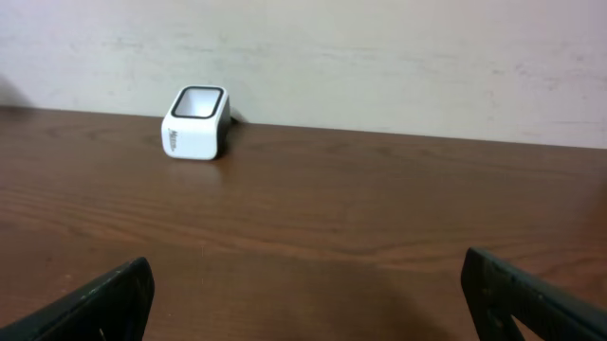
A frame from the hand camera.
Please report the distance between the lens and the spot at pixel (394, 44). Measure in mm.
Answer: 519 mm.
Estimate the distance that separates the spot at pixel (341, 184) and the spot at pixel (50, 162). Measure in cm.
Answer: 44.5 cm.
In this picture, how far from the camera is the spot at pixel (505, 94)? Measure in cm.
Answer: 53.7 cm.
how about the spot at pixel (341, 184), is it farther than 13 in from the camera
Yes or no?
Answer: Yes.
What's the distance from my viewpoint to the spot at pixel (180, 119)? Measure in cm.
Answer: 46.5 cm.
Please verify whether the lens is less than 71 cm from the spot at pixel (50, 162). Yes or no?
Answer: Yes.
